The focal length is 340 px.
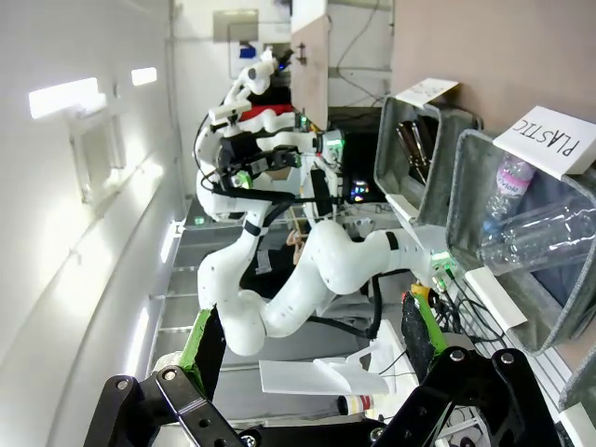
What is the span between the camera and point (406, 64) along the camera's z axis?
0.78 m

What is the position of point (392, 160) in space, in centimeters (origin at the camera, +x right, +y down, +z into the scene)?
(23.9, -17.7, 82.5)

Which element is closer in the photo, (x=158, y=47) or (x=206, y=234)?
(x=158, y=47)

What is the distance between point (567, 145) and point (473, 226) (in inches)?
10.59

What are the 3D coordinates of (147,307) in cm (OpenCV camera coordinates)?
(-162.4, 83.1, 337.1)

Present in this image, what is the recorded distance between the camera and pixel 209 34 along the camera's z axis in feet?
14.03

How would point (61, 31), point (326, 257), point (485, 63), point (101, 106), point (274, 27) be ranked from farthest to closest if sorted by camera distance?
point (274, 27), point (101, 106), point (61, 31), point (326, 257), point (485, 63)

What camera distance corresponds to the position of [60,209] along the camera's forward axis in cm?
196.1

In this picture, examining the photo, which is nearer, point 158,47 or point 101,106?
point 101,106

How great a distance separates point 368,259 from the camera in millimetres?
819

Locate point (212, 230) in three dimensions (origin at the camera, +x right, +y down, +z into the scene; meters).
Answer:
(-1.260, -0.006, 4.931)

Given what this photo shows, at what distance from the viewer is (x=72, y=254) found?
2084mm

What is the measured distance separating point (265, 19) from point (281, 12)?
253 millimetres

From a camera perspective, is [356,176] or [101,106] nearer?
[356,176]

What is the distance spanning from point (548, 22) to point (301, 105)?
1938 millimetres

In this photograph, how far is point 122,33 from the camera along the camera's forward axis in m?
2.79

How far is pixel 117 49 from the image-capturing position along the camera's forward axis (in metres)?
2.73

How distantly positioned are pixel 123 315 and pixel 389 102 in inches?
117.06

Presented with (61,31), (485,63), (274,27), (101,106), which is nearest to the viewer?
(485,63)

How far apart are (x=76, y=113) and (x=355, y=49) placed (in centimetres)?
213.1

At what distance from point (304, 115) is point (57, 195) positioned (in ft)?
5.81

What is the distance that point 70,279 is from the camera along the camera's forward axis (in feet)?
6.68

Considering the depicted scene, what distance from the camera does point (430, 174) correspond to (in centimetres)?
56.0
